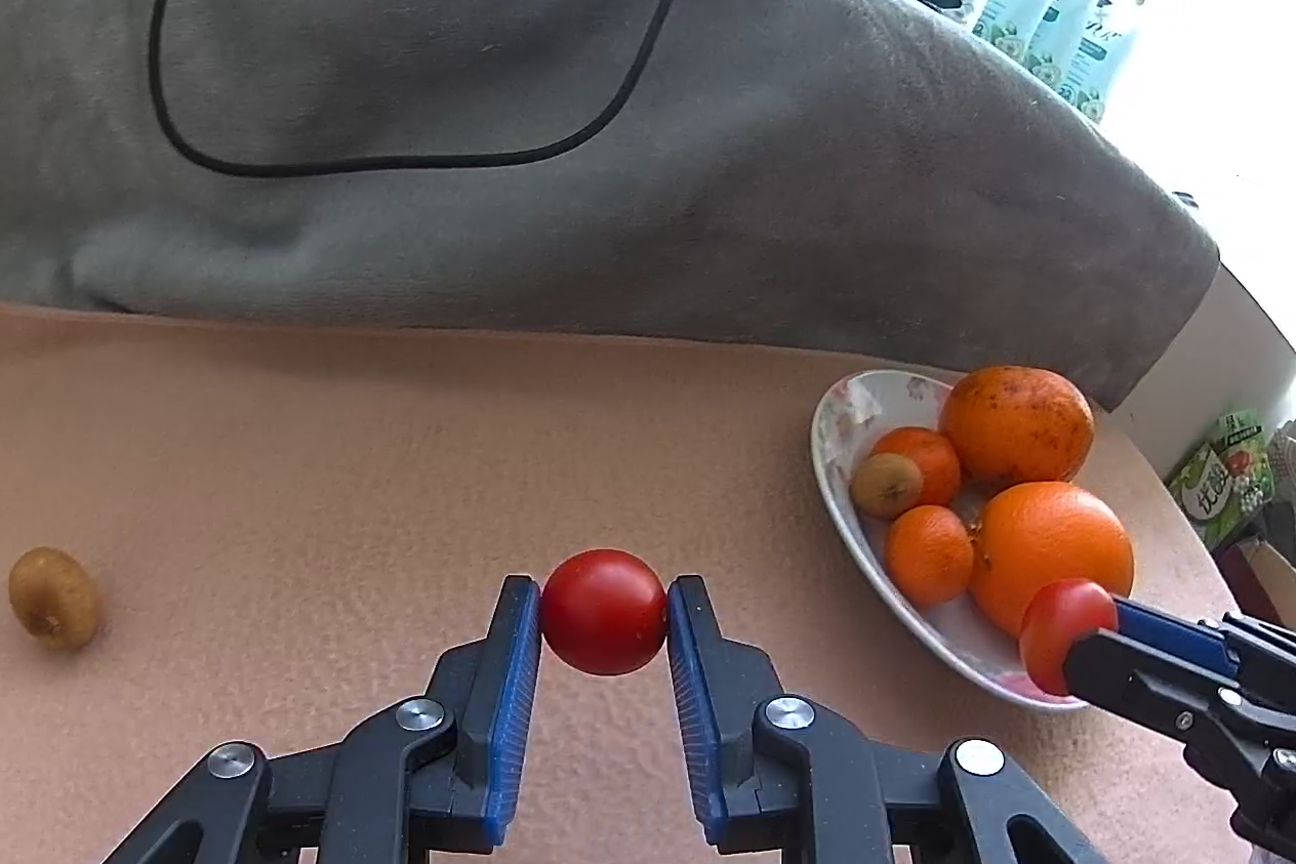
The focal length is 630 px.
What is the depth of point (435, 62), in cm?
16.9
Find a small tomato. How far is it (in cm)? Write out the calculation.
Pixel: (604, 613)
Edges: (603, 548), (603, 676)
Size in pixels = 676 - 548 = 128 px
Real size ≈ 2.5 cm
Distance from the camera = focal length × real size / size in pixels = 630 × 2.5 / 128 = 12.3 cm
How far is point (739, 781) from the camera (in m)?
0.070
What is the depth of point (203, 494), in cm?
17.0
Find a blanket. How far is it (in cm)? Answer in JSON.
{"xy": [310, 469], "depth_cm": 19.0}
